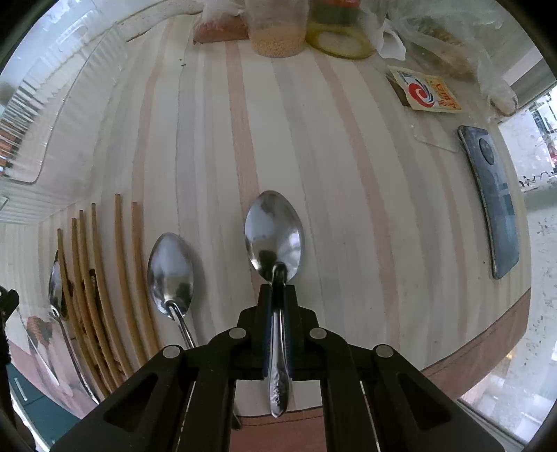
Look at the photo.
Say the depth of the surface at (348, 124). 11.7 centimetres or so.
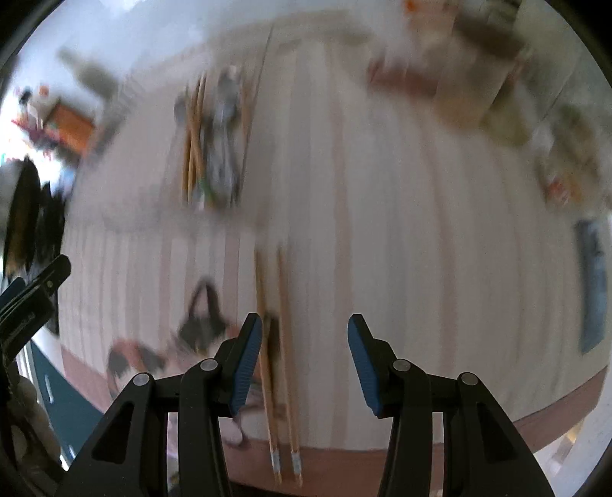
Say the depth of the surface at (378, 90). 16.4 centimetres or so.
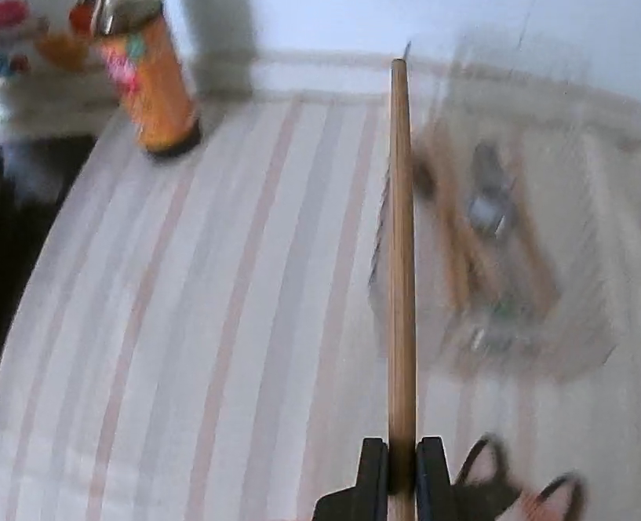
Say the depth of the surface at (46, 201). 42.9 centimetres or so.
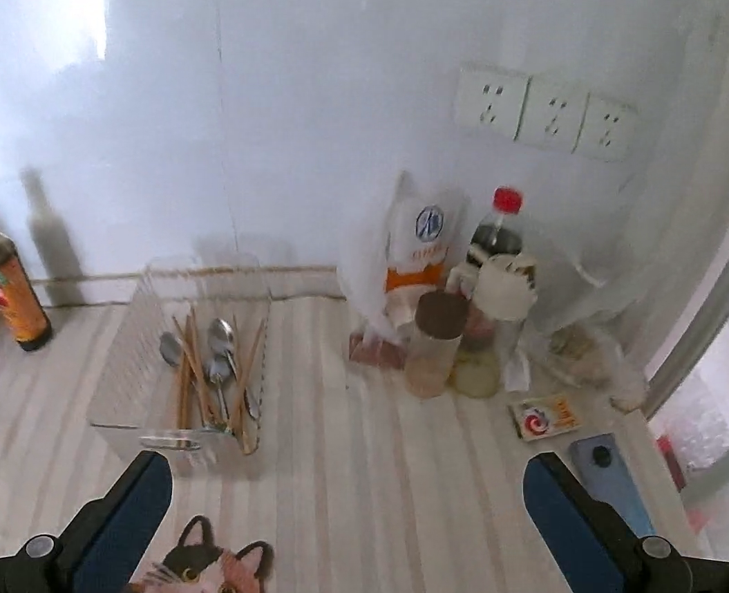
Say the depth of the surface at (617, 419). 41.4 centimetres or so.
